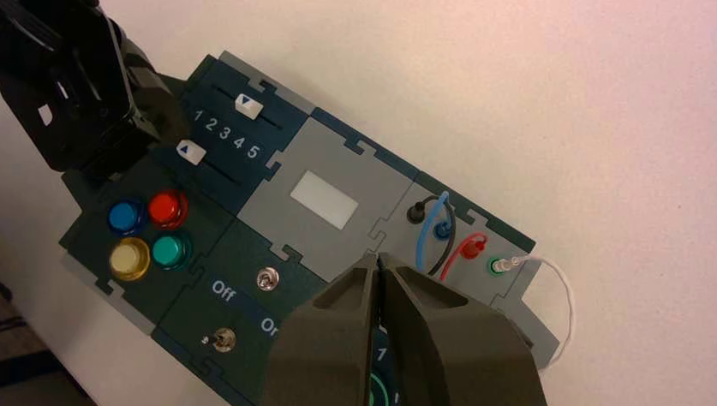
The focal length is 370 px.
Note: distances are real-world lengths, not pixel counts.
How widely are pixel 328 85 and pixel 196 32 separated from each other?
0.17 m

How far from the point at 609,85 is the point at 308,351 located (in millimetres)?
434

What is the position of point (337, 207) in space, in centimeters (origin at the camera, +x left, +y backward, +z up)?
(1.6, -27.9, -0.4)

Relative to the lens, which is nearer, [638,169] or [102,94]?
[102,94]

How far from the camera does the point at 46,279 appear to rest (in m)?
0.37

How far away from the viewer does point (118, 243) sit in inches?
11.16

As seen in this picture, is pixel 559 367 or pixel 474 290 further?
pixel 559 367

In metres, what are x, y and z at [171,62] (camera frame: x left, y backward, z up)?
(0.214, -0.414, 0.162)

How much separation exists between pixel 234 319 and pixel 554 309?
0.28 metres

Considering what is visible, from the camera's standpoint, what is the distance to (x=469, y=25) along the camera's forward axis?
399mm

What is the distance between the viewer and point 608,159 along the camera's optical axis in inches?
14.13

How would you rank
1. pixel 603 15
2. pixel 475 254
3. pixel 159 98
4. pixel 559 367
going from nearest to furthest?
pixel 159 98 → pixel 475 254 → pixel 559 367 → pixel 603 15

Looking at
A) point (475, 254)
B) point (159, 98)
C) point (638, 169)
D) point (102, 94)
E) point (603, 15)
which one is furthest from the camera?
point (603, 15)

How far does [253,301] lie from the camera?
268 millimetres

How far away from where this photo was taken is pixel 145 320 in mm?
271

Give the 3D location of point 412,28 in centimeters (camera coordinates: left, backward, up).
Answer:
(-6.0, -40.2, 19.4)

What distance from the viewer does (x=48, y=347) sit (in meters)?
0.36

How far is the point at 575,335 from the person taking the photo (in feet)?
1.08

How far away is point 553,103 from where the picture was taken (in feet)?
1.23

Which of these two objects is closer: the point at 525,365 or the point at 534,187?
the point at 525,365

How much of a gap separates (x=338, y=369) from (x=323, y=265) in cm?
20.3

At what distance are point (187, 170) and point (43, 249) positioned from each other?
8.96 inches
